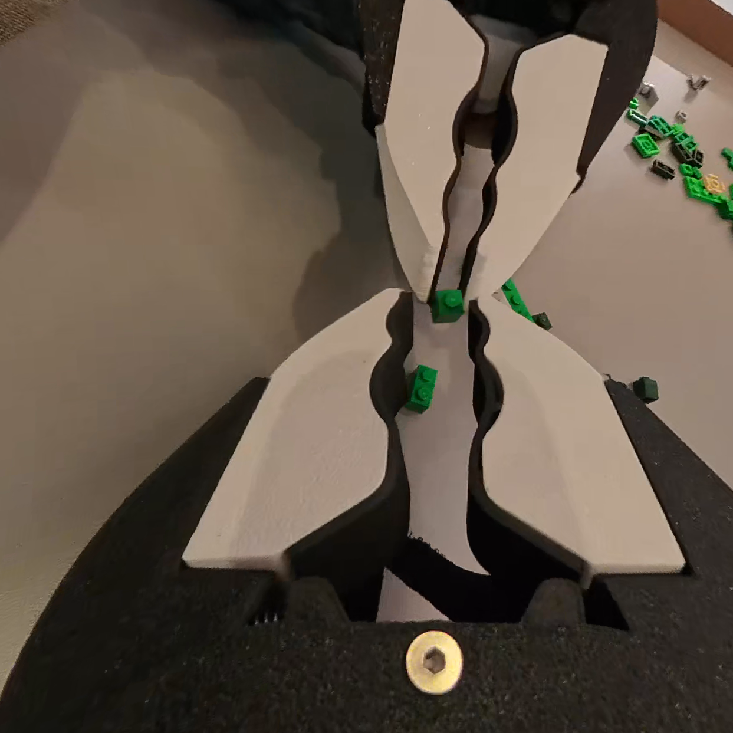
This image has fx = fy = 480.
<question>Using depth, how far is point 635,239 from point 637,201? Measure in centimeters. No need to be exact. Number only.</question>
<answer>3</answer>
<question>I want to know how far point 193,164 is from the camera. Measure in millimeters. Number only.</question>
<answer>208</answer>
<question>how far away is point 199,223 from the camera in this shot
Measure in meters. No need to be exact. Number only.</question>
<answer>0.20</answer>
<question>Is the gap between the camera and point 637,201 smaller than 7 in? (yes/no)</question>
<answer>No</answer>
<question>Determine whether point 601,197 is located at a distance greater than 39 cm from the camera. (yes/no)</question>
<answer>No</answer>
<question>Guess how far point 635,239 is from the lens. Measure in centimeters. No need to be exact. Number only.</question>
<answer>26</answer>
